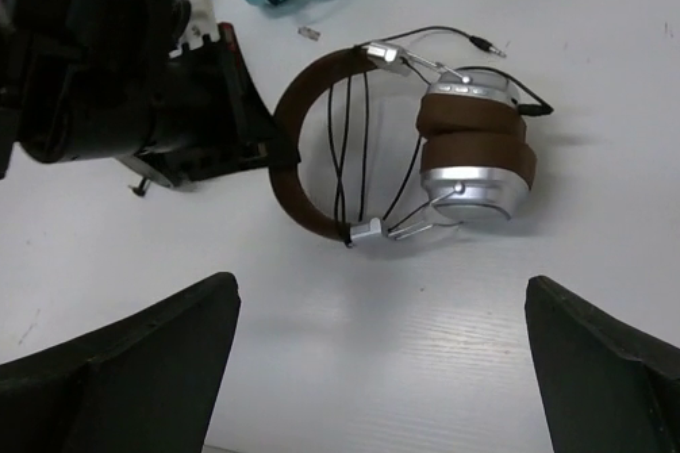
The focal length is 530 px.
> Tell me whether the brown headband @ (344, 64) is left or right of the end effector.
Left
> Say how far the tool tip is from the headphones @ (479, 161). Round it. Don't use digits.
Nineteen centimetres
> Give the along-axis distance from the fingertip plane to the brown headband @ (344, 64). Round it. Don't use digits.
Twenty-eight centimetres
